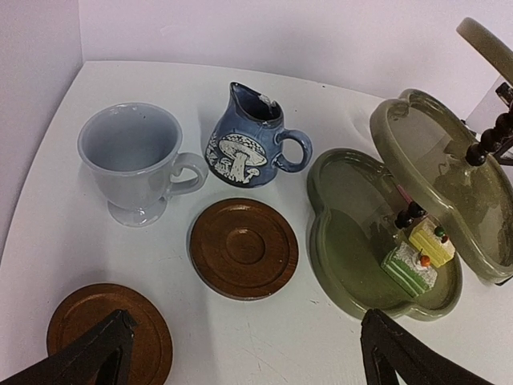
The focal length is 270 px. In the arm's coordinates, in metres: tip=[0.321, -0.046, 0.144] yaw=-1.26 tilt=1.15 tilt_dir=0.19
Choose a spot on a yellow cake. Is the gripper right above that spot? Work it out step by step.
Yellow cake: pixel (425, 240)
Spot straight below the gripper: (206, 355)
Error right in the image ≈ 0.274 m
Error up in the image ≈ 0.125 m
Image right, in the arm's axes = (cos(yaw), sin(yaw)) = (cos(-1.26), sin(-1.26)) = (0.306, -0.952)
Image up, in the arm's axes = (-sin(yaw), cos(yaw)) = (0.952, 0.306)
Move = error right · image right + error up · image up = 0.274 · (0.306, -0.952) + 0.125 · (0.952, 0.306) = (0.203, -0.223) m
Goal = tip + move = (0.321, -0.046) + (0.203, -0.223) = (0.524, -0.269) m
Distance to move = √(0.203² + (-0.223)²) = 0.302 m
Lined up (within 0.02 m)? 0.302 ≥ 0.02, so no
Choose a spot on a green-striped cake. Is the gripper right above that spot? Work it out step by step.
Green-striped cake: pixel (401, 265)
Spot straight below the gripper: (206, 355)
Error right in the image ≈ 0.207 m
Error up in the image ≈ 0.085 m
Image right, in the arm's axes = (cos(yaw), sin(yaw)) = (cos(-1.26), sin(-1.26)) = (0.306, -0.952)
Image up, in the arm's axes = (-sin(yaw), cos(yaw)) = (0.952, 0.306)
Move = error right · image right + error up · image up = 0.207 · (0.306, -0.952) + 0.085 · (0.952, 0.306) = (0.144, -0.171) m
Goal = tip + move = (0.321, -0.046) + (0.144, -0.171) = (0.465, -0.217) m
Distance to move = √(0.144² + (-0.171)²) = 0.224 m
Lined up (within 0.02 m)? 0.224 ≥ 0.02, so no
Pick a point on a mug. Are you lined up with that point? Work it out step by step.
Mug: pixel (129, 143)
Spot straight below the gripper: (206, 355)
Error right in the image ≈ -0.097 m
Error up in the image ≈ 0.171 m
Image right, in the arm's axes = (cos(yaw), sin(yaw)) = (cos(-1.26), sin(-1.26)) = (0.306, -0.952)
Image up, in the arm's axes = (-sin(yaw), cos(yaw)) = (0.952, 0.306)
Move = error right · image right + error up · image up = -0.097 · (0.306, -0.952) + 0.171 · (0.952, 0.306) = (0.133, 0.145) m
Goal = tip + move = (0.321, -0.046) + (0.133, 0.145) = (0.454, 0.099) m
Distance to move = √(0.133² + 0.145²) = 0.197 m
Lined up (within 0.02 m)? 0.197 ≥ 0.02, so no
